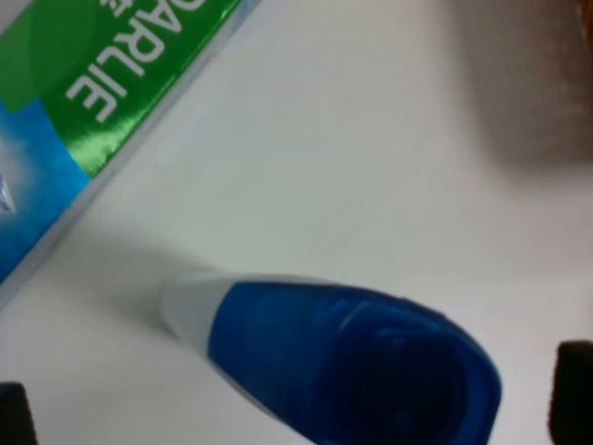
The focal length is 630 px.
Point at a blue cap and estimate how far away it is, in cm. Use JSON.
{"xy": [356, 371], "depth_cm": 11.2}
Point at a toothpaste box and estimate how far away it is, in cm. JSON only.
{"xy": [55, 126], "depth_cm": 22.1}
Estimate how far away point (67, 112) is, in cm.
22.3
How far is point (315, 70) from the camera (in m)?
0.291
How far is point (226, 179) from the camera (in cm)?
27.5
